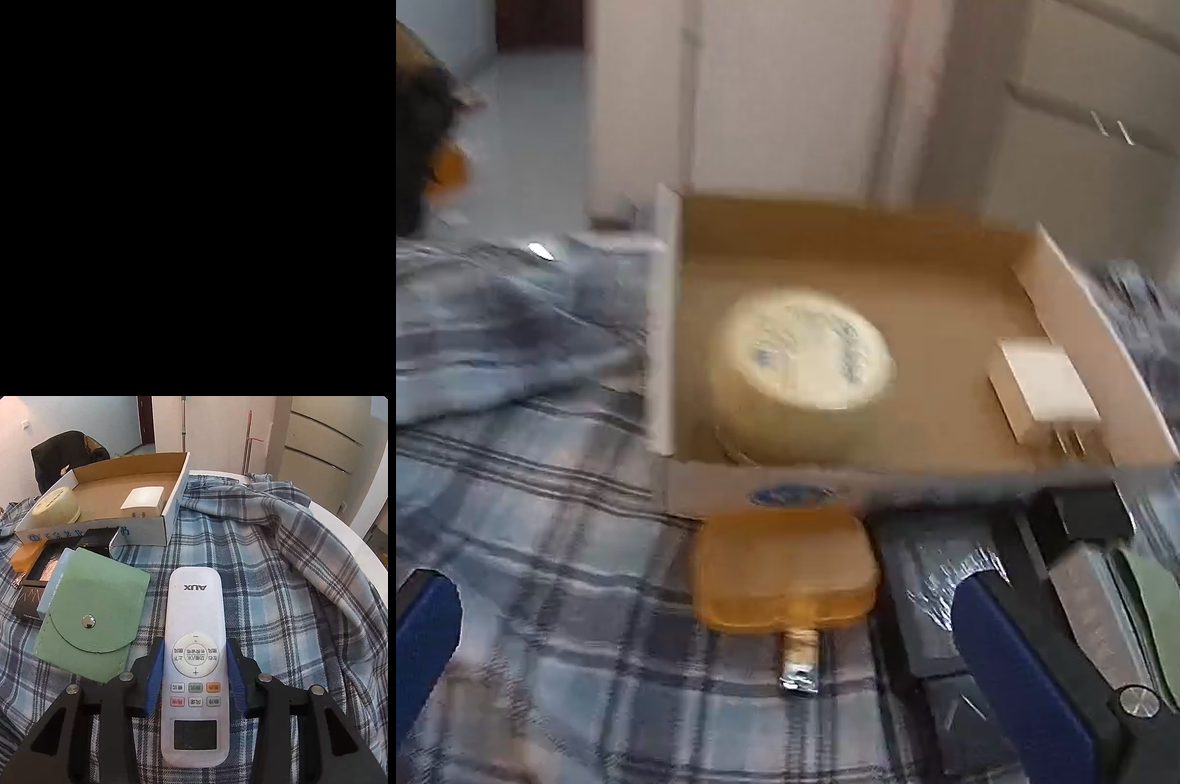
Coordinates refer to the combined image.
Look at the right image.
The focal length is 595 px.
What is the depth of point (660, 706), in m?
0.173
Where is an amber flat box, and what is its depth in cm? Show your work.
Location: (783, 571)
Edge pixels: (691, 573), (878, 567)
Apparent size = √((878 − 691)² + (573 − 567)²) = 187 px
Physical size ≈ 6.3 cm
Distance = focal length × physical size ÷ apparent size = 595 × 6.3 ÷ 187 = 20.0 cm
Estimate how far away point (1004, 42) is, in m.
0.990
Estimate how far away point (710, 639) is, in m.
0.191
